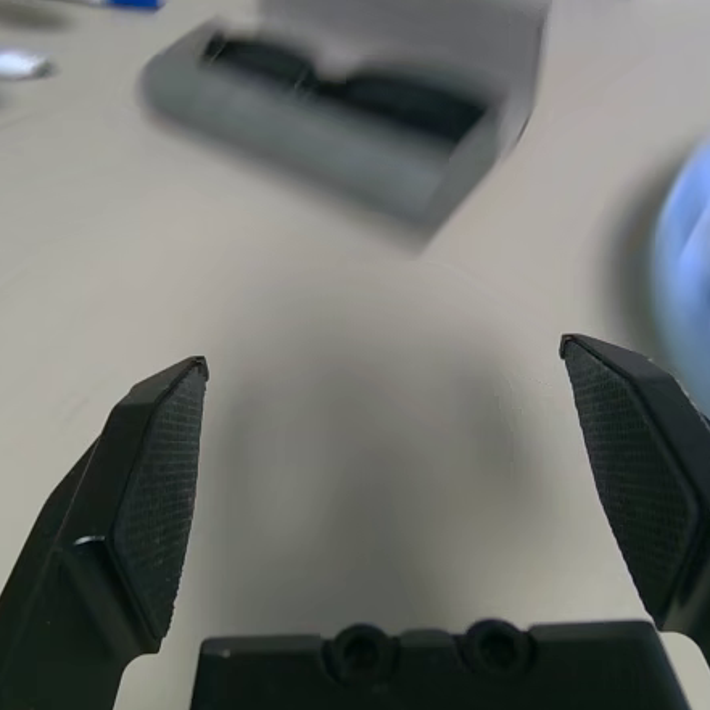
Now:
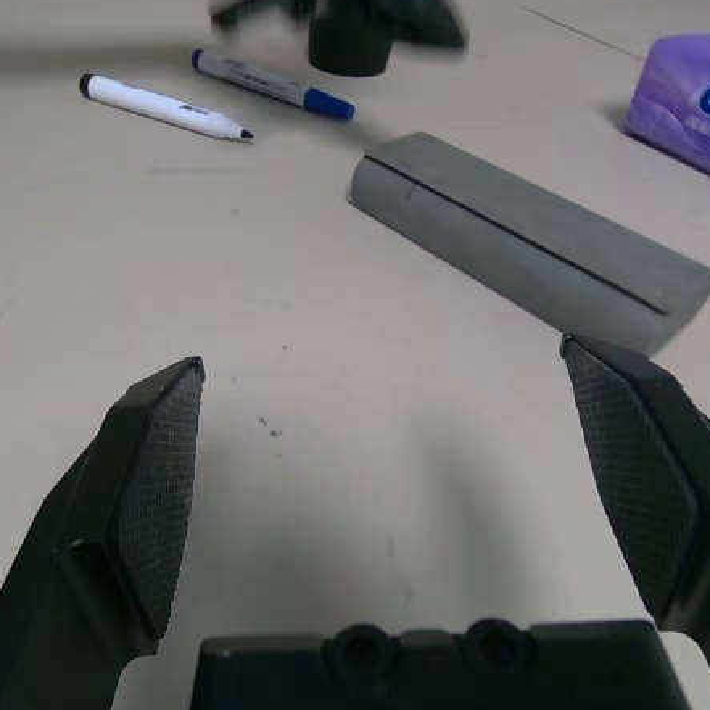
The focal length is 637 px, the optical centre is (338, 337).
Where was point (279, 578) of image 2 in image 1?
hidden
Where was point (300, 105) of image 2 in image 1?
[104, 6]
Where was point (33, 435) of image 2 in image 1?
out of view
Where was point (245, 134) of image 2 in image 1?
[42, 68]
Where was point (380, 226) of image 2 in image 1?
[182, 145]
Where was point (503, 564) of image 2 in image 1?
[268, 495]
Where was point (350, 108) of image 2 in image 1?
out of view
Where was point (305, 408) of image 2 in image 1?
[99, 380]
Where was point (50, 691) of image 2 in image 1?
on the gripper
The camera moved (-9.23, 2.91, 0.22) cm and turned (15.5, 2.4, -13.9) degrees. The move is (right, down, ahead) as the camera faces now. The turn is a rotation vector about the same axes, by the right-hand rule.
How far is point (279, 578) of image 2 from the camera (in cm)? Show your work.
Same point in image 1: hidden, so can't triangulate
Estimated depth ≈ 16.4 cm
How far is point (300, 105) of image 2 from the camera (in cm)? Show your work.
Same point in image 1: (104, 6)
Lens distortion: small
Without the rotation = (104, 6) rotated by (-15.5, -2.4, 13.9) degrees = (159, 154)
Disparity in x = 159 - 300 = -141 px
Pixels from centre = 159 - 338 = -179 px
Depth = (focal length · move right - pixels from centre · move ahead) / disparity = (637 · (-9.23) - (-179) · 0.22) / (-141) = (-5879.51 - (-39.38)) / (-141) = -5840.13 / (-141) = 41.4 cm
